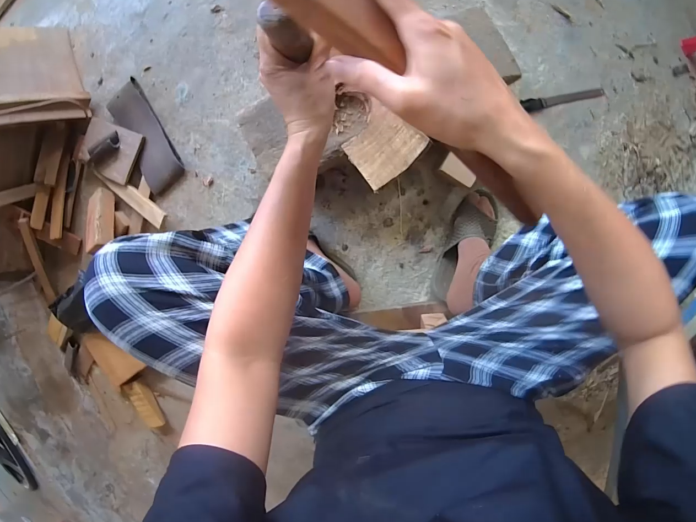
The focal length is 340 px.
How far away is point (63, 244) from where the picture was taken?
668 mm

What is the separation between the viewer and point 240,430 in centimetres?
21.2

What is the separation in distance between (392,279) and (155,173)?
1.811 ft

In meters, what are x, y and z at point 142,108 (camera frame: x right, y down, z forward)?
(-0.466, -0.337, 0.604)

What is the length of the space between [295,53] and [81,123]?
740 mm

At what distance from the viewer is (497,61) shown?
1.435 ft

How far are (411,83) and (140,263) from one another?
0.996 feet

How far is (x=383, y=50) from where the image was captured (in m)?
0.18

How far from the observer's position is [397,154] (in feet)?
1.56

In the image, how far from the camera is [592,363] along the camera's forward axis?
33.9 cm

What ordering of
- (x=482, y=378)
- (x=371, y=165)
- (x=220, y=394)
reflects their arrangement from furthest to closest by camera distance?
1. (x=371, y=165)
2. (x=482, y=378)
3. (x=220, y=394)

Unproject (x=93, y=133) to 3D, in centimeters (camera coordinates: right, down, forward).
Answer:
(-61.9, -29.5, 60.5)

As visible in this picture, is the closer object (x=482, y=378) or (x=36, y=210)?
(x=482, y=378)

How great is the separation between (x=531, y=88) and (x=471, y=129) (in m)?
0.57

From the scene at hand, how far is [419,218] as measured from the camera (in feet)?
2.12

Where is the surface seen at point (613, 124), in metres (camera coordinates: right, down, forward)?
(0.629, -0.307, 0.567)

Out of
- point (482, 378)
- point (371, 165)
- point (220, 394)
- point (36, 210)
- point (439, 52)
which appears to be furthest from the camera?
point (36, 210)

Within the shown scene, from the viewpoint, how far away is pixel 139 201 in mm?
641

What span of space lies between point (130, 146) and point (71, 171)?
248 millimetres

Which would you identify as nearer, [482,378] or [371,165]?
[482,378]

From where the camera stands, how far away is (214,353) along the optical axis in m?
0.26

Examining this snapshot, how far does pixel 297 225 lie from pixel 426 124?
0.513 feet

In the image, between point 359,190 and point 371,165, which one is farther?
point 359,190
